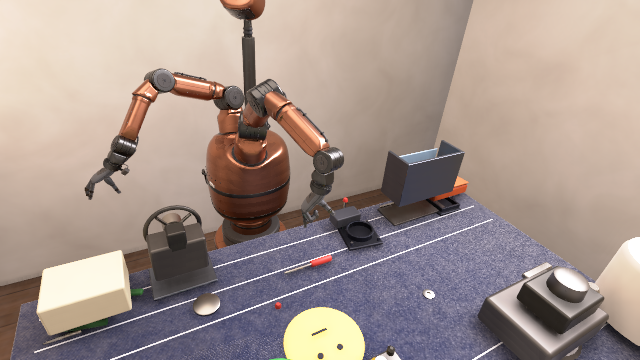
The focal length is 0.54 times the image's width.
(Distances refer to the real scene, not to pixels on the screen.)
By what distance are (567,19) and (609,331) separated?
163.9 cm

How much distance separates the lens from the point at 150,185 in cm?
224.1

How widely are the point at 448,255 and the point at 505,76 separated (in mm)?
1475

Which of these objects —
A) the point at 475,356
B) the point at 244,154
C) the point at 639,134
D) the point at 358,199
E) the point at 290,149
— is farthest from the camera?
the point at 358,199

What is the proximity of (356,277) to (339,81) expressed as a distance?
1589 mm

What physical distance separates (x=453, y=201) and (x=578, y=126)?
91.1 cm

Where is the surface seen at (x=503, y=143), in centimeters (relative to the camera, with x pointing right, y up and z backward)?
(128.1, 25.5, -244.8)

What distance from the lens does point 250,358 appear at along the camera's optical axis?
1066 mm

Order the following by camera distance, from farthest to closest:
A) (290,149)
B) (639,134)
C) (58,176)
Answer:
(290,149)
(58,176)
(639,134)

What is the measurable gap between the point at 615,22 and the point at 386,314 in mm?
1867

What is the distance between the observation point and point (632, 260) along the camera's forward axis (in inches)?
46.29

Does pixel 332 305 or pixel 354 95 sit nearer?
pixel 332 305

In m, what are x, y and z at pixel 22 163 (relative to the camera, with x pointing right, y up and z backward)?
(-1.566, 0.087, -1.847)

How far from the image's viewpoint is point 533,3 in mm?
2096

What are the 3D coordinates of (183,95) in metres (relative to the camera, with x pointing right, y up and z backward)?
(-0.579, 0.359, -1.488)

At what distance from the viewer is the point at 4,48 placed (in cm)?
159.1

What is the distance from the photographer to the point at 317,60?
2362 mm

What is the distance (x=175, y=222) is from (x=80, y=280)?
317mm

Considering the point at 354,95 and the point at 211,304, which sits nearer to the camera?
the point at 211,304

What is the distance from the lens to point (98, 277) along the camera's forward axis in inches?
42.51

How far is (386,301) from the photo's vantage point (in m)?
1.28

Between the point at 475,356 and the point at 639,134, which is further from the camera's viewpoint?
the point at 639,134

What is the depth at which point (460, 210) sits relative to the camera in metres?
1.81
